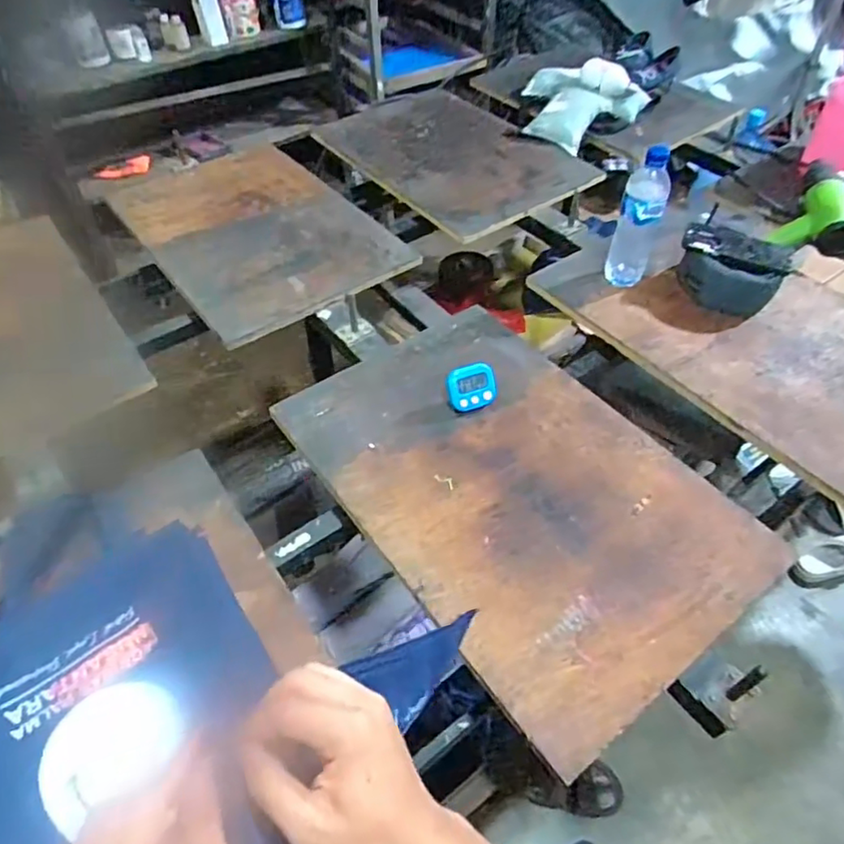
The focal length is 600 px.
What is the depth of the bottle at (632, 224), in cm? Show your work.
Edges: (662, 144), (618, 287)
Actual span ~ 24.3 cm
Span in pixels = sqrt((662 - 618)**2 + (287 - 144)**2) = 150 px
Depth = focal length * actual span / span in pixels = 600 * 24.3 / 150 = 97.2 cm
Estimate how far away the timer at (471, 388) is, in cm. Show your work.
Edges: (445, 388), (497, 388)
Actual span ~ 7.4 cm
Span in pixels = 497 - 445 = 52 px
Depth = focal length * actual span / span in pixels = 600 * 7.4 / 52 = 85.4 cm
